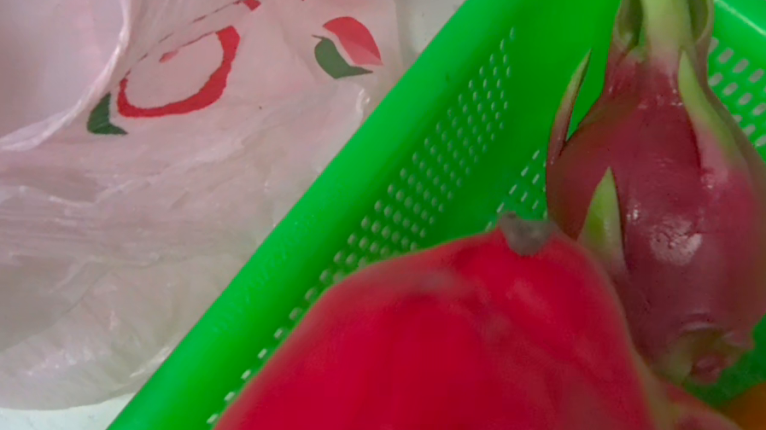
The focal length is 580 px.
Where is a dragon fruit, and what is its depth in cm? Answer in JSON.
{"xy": [661, 190], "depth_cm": 20.6}
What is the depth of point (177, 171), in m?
0.156
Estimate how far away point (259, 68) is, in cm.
19.5
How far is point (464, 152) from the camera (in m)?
0.253
